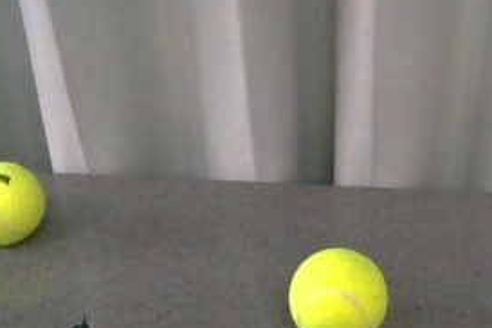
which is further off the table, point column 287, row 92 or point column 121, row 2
point column 121, row 2
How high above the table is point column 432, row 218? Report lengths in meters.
0.000
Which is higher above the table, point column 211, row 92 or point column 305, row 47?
point column 305, row 47
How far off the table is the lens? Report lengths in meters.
0.346
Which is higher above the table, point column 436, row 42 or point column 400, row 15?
point column 400, row 15
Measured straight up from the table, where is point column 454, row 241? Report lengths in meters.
0.000
